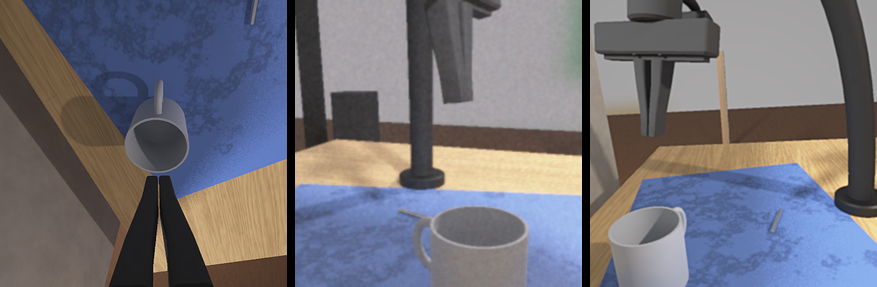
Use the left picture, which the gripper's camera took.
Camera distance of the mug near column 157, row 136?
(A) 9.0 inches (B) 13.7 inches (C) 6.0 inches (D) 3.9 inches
B
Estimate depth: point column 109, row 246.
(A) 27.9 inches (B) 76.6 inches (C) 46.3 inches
A
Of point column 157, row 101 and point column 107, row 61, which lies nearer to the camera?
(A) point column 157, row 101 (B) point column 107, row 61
A
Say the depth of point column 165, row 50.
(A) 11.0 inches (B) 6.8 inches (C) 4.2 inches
A
